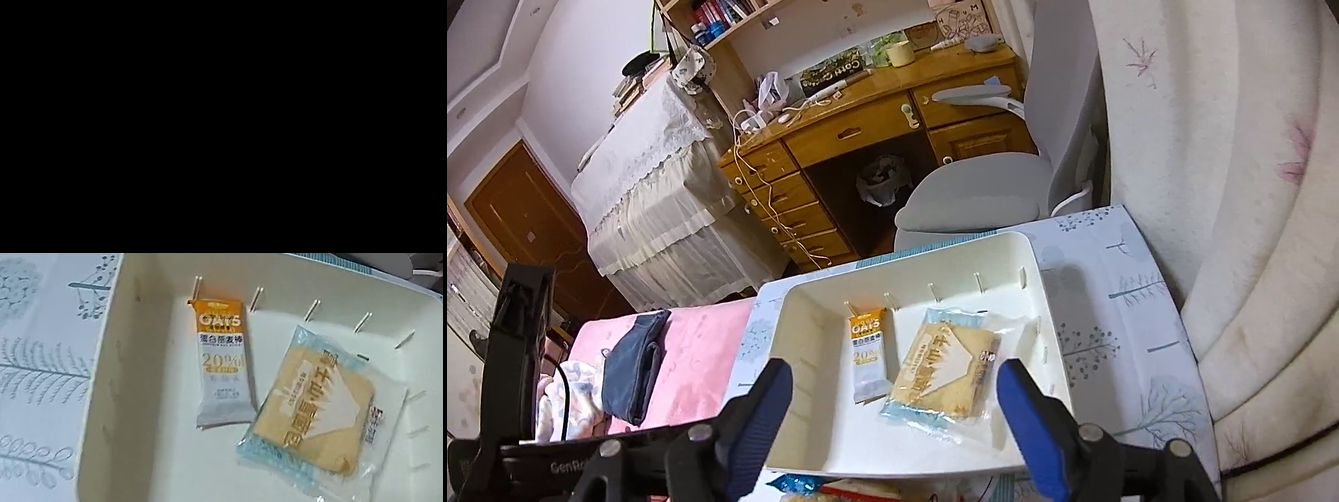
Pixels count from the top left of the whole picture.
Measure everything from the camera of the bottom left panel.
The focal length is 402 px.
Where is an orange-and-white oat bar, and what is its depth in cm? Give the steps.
Position in the image: (222, 365)
Edges: (199, 360), (250, 356)
Size in the image = sqrt((250 - 199)^2 + (360 - 356)^2) = 51 px
Physical size ≈ 4.6 cm
Distance from the camera = focal length * physical size / size in the image = 402 * 4.6 / 51 = 36.3 cm
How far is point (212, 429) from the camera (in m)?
0.36
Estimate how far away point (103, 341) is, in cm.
26.6
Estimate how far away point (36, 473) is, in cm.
30.9
